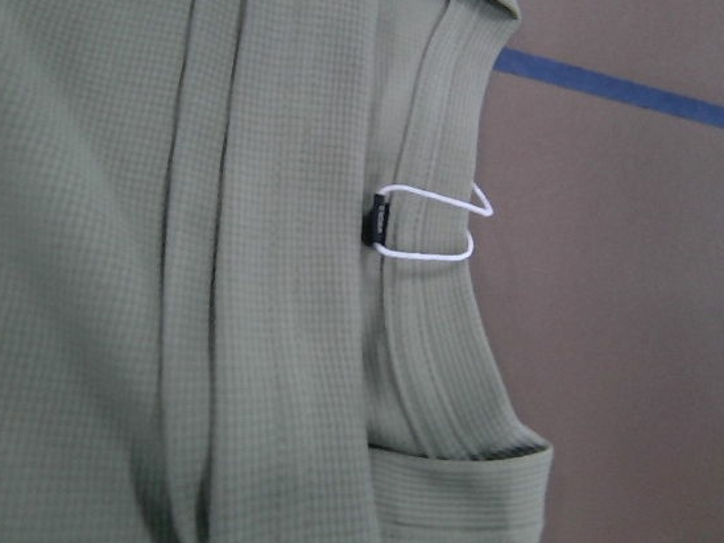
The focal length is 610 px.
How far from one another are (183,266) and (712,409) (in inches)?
7.54

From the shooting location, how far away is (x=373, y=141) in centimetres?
18.4

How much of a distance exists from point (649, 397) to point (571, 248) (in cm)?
5.8

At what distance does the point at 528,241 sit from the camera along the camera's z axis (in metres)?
0.204

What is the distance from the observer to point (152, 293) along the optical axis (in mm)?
150

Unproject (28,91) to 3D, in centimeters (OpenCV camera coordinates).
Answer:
(-8.3, -4.5, 14.8)

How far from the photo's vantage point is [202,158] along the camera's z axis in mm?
163

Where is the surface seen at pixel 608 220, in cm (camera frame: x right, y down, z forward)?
(8.8, -1.8, 22.0)

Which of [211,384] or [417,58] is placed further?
[417,58]

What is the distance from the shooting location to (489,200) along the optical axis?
200mm

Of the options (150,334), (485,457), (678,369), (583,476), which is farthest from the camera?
(678,369)

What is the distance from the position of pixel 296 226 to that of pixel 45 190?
0.208 feet

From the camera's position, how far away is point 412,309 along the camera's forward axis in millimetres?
177

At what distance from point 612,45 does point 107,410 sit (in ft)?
0.725

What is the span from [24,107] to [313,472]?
115 mm

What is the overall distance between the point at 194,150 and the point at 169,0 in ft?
0.147

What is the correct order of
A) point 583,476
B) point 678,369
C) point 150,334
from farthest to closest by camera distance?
point 678,369, point 583,476, point 150,334

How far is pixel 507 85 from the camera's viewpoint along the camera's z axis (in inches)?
8.37

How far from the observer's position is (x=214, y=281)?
0.523 ft

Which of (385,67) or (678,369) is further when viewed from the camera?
(678,369)

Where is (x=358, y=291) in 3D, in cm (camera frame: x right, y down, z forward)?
(-0.1, 0.6, 17.2)

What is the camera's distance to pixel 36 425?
5.39 inches
